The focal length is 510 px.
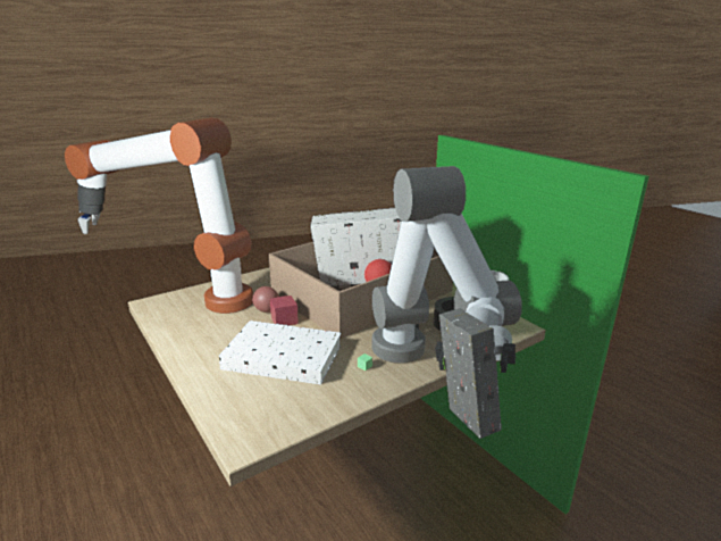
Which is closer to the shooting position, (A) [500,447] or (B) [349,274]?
(B) [349,274]

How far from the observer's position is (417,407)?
7.182 feet

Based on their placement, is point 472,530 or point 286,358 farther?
point 472,530

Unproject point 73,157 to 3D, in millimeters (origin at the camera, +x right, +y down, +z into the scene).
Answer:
(-783, -308, 1381)

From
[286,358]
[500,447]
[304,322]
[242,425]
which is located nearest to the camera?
[242,425]

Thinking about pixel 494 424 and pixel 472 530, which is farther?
pixel 472 530

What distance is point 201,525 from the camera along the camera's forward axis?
1646mm

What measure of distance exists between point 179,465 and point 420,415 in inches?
37.99

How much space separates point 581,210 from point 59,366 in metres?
2.396

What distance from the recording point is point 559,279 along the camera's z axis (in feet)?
4.932

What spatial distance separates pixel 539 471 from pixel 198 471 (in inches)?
47.85

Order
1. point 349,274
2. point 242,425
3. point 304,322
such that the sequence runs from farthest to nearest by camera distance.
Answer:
point 349,274
point 304,322
point 242,425

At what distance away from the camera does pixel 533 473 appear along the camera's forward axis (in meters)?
1.776

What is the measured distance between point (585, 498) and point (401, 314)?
3.956 feet

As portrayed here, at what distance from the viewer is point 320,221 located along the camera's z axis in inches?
52.26

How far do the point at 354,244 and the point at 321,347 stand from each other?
342 mm

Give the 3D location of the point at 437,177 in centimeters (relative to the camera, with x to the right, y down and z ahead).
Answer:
(12.9, -15.4, 84.7)

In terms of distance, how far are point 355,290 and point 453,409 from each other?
0.412 meters

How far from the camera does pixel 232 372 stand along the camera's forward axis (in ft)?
3.478

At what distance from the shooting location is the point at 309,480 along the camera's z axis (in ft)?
5.973

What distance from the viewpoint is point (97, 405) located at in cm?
218.9

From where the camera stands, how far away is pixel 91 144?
139.3 centimetres

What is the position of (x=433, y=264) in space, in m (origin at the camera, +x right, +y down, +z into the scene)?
(0.189, -0.016, 1.322)
